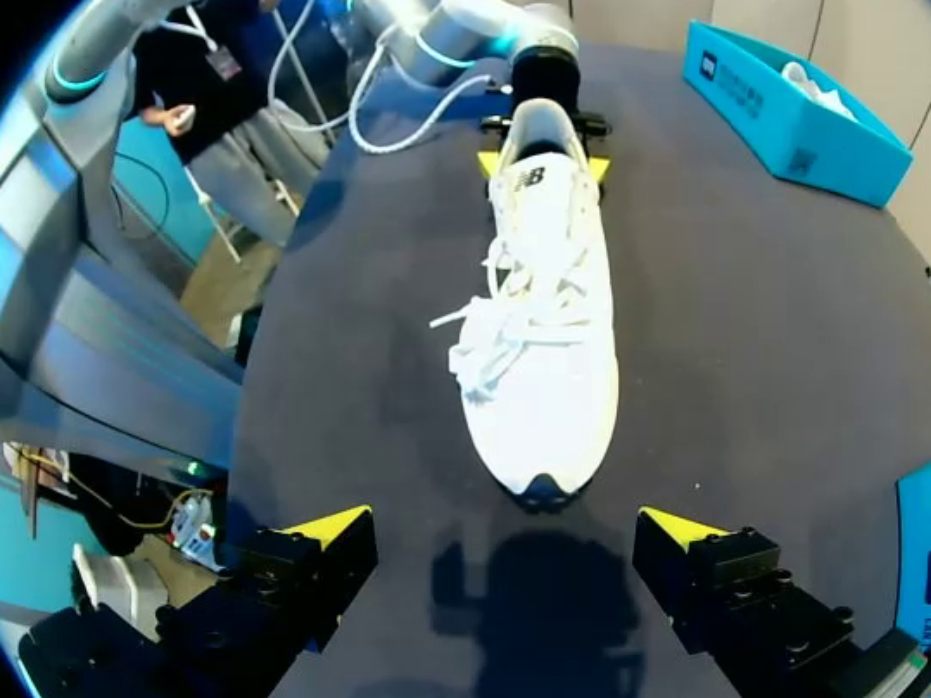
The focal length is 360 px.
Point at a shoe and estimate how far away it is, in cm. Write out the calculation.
Location: (534, 355)
Edge pixels: (464, 308), (610, 295)
Span in pixels = sqrt((610 - 464)^2 + (308 - 295)^2) = 147 px
Actual span ≈ 8.4 cm
Depth = focal length * actual span / span in pixels = 360 * 8.4 / 147 = 20.6 cm
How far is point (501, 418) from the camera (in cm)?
19.3
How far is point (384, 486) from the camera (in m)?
0.248
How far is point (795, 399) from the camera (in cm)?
23.5
